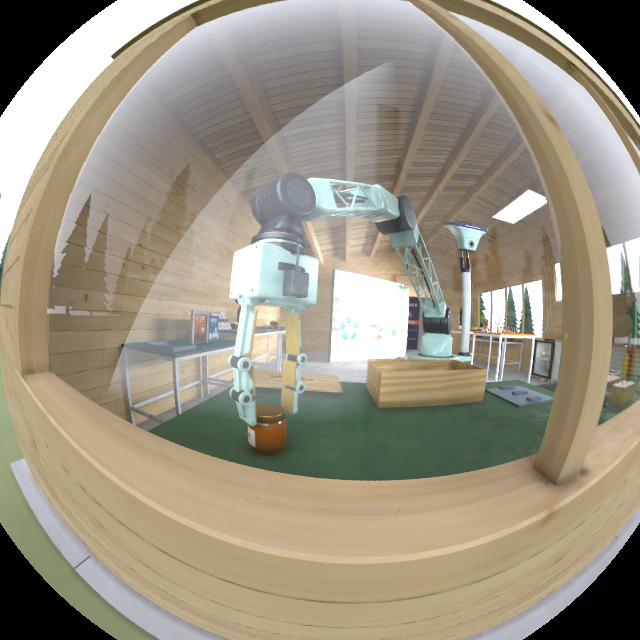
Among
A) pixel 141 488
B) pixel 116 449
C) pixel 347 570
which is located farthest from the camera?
pixel 116 449

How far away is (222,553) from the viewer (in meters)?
0.10

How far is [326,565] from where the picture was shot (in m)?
0.09

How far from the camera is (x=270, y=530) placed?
0.11m

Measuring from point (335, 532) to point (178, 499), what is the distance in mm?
126

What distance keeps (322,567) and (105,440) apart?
259 mm

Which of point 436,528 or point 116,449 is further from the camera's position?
point 116,449

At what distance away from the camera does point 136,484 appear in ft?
0.38

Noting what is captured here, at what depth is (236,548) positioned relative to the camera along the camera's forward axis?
0.306 feet

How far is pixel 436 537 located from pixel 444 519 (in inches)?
0.87

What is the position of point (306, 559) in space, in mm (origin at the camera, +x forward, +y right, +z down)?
(89, -9, 155)

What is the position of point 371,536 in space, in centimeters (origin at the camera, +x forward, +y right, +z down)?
(10.7, 3.7, 15.4)

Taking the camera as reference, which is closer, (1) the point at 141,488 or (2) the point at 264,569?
(2) the point at 264,569

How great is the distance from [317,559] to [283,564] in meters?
0.03

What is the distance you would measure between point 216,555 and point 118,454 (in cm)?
14.5

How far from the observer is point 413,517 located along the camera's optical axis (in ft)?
0.40

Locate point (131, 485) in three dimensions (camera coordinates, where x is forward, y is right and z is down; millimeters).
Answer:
(111, -163, 143)

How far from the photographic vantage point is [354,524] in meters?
0.12

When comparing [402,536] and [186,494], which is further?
[186,494]

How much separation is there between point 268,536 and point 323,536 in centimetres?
3.8

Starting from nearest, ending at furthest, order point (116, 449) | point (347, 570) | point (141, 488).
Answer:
point (347, 570), point (141, 488), point (116, 449)

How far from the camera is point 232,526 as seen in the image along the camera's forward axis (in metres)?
0.11

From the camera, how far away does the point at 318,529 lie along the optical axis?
4.58 inches
